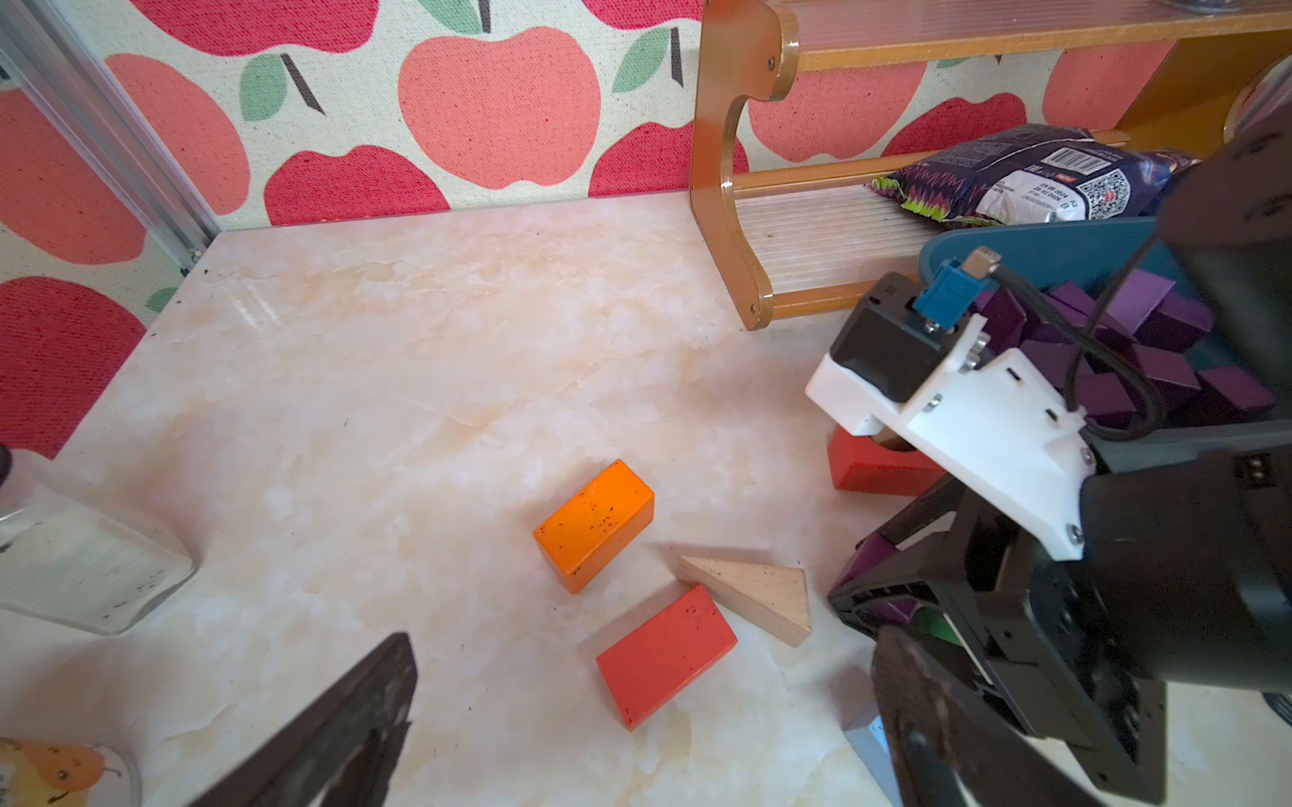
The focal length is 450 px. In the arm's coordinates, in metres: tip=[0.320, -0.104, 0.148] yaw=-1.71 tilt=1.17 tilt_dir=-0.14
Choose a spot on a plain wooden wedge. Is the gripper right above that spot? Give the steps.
Plain wooden wedge: at (751, 594)
Where the gripper would land: (640, 723)
Error right in the picture ≈ 0.051 m
Error up in the picture ≈ 0.045 m
Picture right, in the arm's axes = (cos(yaw), sin(yaw)) = (cos(-1.71), sin(-1.71)) = (-0.139, -0.990)
Picture up, in the arm's axes = (-sin(yaw), cos(yaw)) = (0.990, -0.139)
Move = error right * picture right + error up * picture up = 0.051 * (-0.139, -0.990) + 0.045 * (0.990, -0.139) = (0.037, -0.057) m
Goal = tip + move = (0.320, -0.104) + (0.037, -0.057) = (0.357, -0.161) m
Distance to move = sqrt(0.037^2 + (-0.057)^2) = 0.068 m
Lined up (within 0.02 m)? 0.068 >= 0.02, so no
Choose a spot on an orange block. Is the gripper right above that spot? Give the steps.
Orange block: at (594, 523)
Where the gripper would land: (640, 723)
Error right in the picture ≈ -0.023 m
Error up in the picture ≈ 0.077 m
Picture right, in the arm's axes = (cos(yaw), sin(yaw)) = (cos(-1.71), sin(-1.71)) = (-0.139, -0.990)
Picture up, in the arm's axes = (-sin(yaw), cos(yaw)) = (0.990, -0.139)
Move = error right * picture right + error up * picture up = -0.023 * (-0.139, -0.990) + 0.077 * (0.990, -0.139) = (0.079, 0.012) m
Goal = tip + move = (0.320, -0.104) + (0.079, 0.012) = (0.399, -0.092) m
Distance to move = sqrt(0.079^2 + 0.012^2) = 0.080 m
Lined up (within 0.02 m)? 0.080 >= 0.02, so no
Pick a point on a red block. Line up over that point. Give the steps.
Red block: at (665, 653)
Where the gripper would land: (640, 723)
Error right in the picture ≈ 0.012 m
Error up in the picture ≈ 0.025 m
Picture right, in the arm's axes = (cos(yaw), sin(yaw)) = (cos(-1.71), sin(-1.71)) = (-0.139, -0.990)
Picture up, in the arm's axes = (-sin(yaw), cos(yaw)) = (0.990, -0.139)
Move = error right * picture right + error up * picture up = 0.012 * (-0.139, -0.990) + 0.025 * (0.990, -0.139) = (0.023, -0.015) m
Goal = tip + move = (0.320, -0.104) + (0.023, -0.015) = (0.343, -0.119) m
Distance to move = sqrt(0.023^2 + (-0.015)^2) = 0.027 m
Lined up before the move (within 0.02 m)? 0.027 >= 0.02, so no
